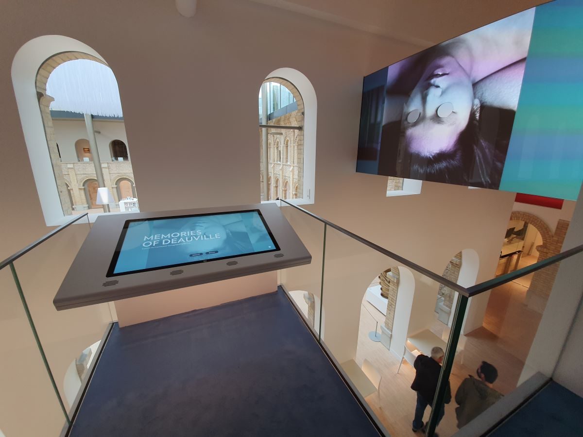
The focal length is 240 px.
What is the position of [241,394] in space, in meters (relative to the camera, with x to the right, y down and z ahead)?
(-0.35, 1.23, 1.70)

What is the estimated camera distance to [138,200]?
2.43 metres

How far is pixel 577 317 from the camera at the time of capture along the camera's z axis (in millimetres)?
1485

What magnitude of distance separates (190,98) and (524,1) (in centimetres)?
521

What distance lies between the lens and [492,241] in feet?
18.8

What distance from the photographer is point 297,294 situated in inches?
301

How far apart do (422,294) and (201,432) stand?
15.5 ft

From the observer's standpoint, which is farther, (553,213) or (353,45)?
(553,213)

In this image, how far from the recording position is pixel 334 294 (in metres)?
3.97

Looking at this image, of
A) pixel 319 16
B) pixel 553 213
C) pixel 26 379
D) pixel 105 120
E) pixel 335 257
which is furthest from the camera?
pixel 105 120

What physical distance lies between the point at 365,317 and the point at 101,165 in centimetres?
1338

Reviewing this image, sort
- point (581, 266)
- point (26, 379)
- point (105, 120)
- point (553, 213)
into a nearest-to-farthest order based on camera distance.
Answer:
point (581, 266) < point (26, 379) < point (553, 213) < point (105, 120)

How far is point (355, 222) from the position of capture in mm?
3748

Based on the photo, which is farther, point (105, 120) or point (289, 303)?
point (105, 120)

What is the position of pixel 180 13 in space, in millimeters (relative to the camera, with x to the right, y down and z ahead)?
(-1018, -1869, 2221)

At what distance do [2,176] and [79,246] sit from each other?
776mm

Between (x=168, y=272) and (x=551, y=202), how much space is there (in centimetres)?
939

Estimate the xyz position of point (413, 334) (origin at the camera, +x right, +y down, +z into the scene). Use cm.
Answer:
(259, 247, 518)

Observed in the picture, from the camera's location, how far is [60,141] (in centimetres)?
1193

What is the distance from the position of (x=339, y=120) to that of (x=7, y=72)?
3.12 m

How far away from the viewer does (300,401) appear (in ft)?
5.39

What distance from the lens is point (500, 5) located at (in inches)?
145

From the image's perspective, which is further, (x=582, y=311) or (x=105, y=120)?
(x=105, y=120)
